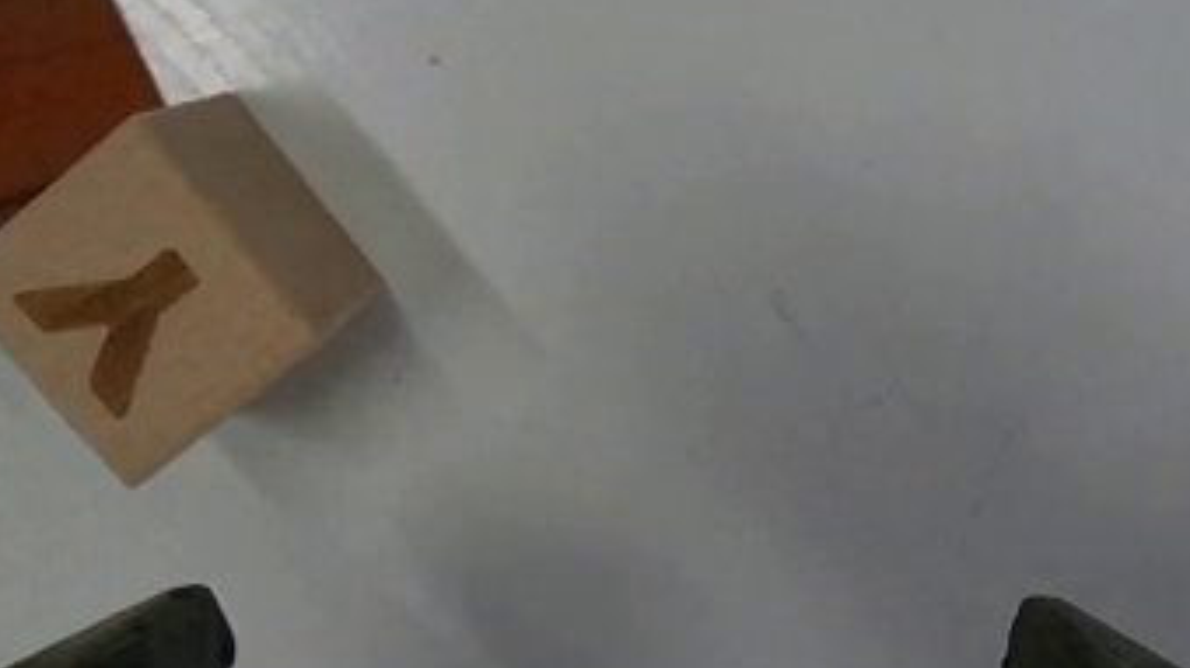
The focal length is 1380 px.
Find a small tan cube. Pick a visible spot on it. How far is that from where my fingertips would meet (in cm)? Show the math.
Where the fingertips would meet: at (608, 625), depth ≈ 14.9 cm
Small tan cube: at (183, 267), depth ≈ 14.5 cm
Ahead = object depth − fingertip depth = 14.5 − 14.9 = -0.4 cm
Right of the fingertips ≈ -4.5 cm
Down from the fingertips ≈ -3.8 cm
Straight-line distance = √(ahead² + right² + down²) = √((-0.4)² + (-4.5)² + (-3.8)²) = 5.9 cm
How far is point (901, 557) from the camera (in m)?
0.183
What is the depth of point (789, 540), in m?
0.183
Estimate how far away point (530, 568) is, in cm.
18.6
